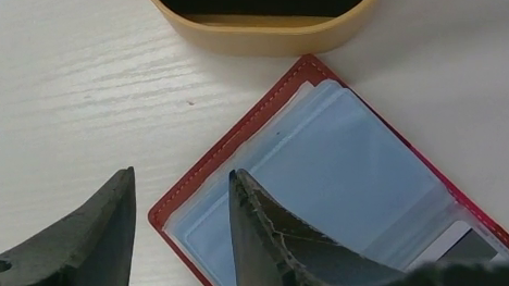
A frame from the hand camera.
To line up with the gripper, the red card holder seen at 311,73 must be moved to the left in this image.
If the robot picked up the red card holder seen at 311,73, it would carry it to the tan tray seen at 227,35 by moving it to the left in the frame.
